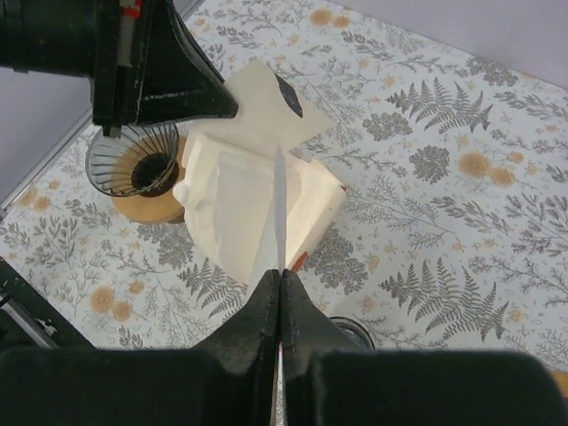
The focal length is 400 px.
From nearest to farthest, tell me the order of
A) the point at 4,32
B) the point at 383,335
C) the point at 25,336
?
the point at 4,32, the point at 383,335, the point at 25,336

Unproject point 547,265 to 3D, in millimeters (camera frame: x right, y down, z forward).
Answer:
(335, 66, 504)

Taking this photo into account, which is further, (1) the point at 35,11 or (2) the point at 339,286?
(2) the point at 339,286

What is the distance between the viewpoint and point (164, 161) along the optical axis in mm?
493

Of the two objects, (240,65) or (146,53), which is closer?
(146,53)

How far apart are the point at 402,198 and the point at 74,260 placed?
509mm

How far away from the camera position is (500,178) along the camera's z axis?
560mm

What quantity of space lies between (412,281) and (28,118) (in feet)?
2.33

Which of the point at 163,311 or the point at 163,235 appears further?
the point at 163,235

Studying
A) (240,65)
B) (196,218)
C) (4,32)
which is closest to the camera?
(4,32)

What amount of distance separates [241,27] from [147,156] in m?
0.40

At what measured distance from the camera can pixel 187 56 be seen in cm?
24.4

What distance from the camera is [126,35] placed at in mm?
207

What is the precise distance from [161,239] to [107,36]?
17.48 inches

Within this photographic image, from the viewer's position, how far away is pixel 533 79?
2.017ft

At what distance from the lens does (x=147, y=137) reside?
0.49 metres

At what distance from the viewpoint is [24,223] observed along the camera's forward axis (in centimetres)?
67.1

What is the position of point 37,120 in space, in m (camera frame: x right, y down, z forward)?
(-0.455, -0.171, 0.742)

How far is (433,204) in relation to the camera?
0.56m

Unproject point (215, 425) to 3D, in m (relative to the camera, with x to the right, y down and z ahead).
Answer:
(-0.006, 0.020, 0.037)

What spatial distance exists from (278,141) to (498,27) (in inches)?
17.88

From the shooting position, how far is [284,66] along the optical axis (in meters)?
0.71

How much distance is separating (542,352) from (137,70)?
51.8cm
